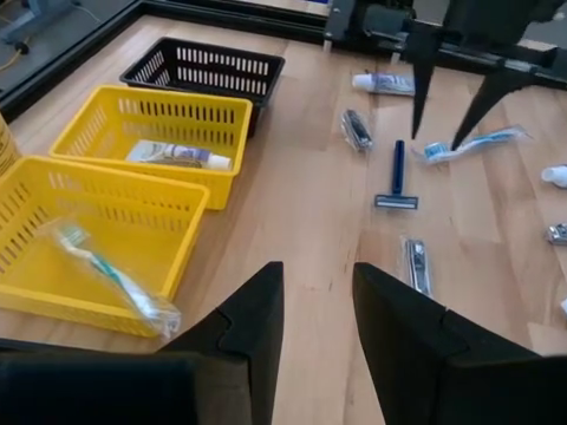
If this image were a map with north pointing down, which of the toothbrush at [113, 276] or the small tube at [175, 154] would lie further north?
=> the toothbrush
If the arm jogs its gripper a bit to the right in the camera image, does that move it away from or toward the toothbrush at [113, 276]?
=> away from
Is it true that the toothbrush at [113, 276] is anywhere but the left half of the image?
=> no
